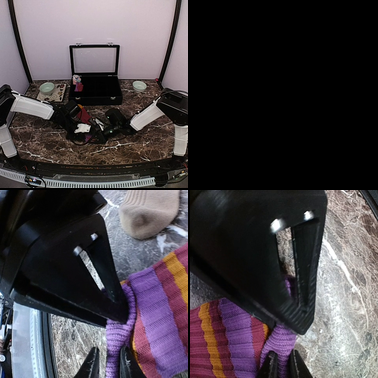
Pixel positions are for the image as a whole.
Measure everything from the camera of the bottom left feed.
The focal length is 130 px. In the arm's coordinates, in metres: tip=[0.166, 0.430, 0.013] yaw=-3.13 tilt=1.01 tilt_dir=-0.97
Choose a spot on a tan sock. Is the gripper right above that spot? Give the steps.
Tan sock: at (149, 213)
Where the gripper would land: (110, 352)
Gap right in the picture ≈ 0.045 m
Gap up in the picture ≈ 0.109 m
Picture right, in the arm's axes = (cos(yaw), sin(yaw)) = (cos(-3.13), sin(-3.13)) = (-1.000, -0.012)
Picture up, in the arm's axes = (-sin(yaw), cos(yaw)) = (0.012, -1.000)
Move = gap right × picture right + gap up × picture up = 0.045 × (-1.000, -0.012) + 0.109 × (0.012, -1.000) = (-0.044, -0.110) m
Goal = tip + move = (0.166, 0.430) + (-0.044, -0.110) = (0.122, 0.320) m
Length of the move = √((-0.044)² + (-0.110)²) = 0.118 m
Lined up (within 0.02 m)? 0.118 ≥ 0.02, so no
